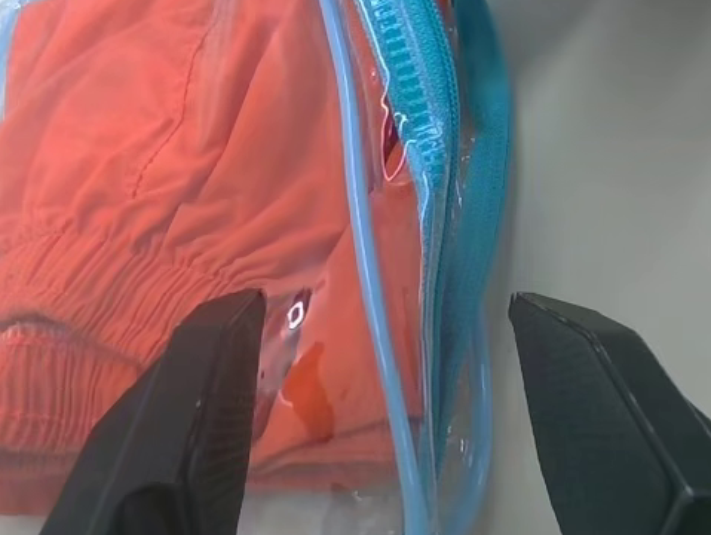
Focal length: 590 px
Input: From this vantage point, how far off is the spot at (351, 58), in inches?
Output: 5.4
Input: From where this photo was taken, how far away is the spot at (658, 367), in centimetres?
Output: 7.1
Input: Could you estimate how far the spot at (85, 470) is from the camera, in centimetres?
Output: 6.1
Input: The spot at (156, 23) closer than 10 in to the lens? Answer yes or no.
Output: yes
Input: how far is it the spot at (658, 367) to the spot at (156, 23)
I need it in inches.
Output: 6.4
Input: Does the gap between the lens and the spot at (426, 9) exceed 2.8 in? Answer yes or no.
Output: yes
